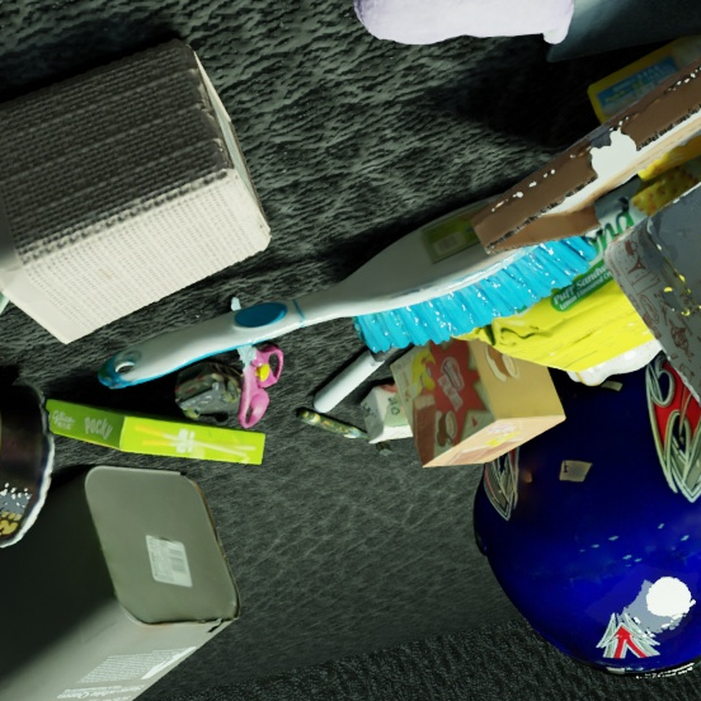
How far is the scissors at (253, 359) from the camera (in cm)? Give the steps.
Edge pixels: (237, 297), (245, 429)
Physical size parallel to the image plane ≈ 9.2 cm
Size in the image = √((245 − 237)² + (429 − 297)²) = 132 px
Focal length ≈ 1170 px
Distance from the camera = focal length × physical size ÷ size in the image = 1170 × 9.2 ÷ 132 = 81.5 cm
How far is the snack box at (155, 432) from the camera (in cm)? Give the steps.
Edge pixels: (48, 419), (263, 453)
Physical size parallel to the image plane ≈ 16.4 cm
Size in the image = √((263 − 48)² + (453 − 419)²) = 218 px
Distance from the camera = focal length × physical size ÷ size in the image = 1170 × 16.4 ÷ 218 = 88.0 cm
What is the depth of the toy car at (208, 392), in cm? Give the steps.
Edge pixels: (173, 392), (241, 392)
Physical size parallel to the image plane ≈ 5.0 cm
Size in the image = 241 − 173 = 68 px
Distance from the camera = focal length × physical size ÷ size in the image = 1170 × 5.0 ÷ 68 = 86.0 cm
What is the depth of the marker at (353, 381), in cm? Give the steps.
Edge pixels: (321, 412), (394, 348)
Physical size parallel to the image plane ≈ 7.8 cm
Size in the image = √((394 − 321)² + (412 − 348)²) = 97 px
Distance from the camera = focal length × physical size ÷ size in the image = 1170 × 7.8 ÷ 97 = 94.1 cm
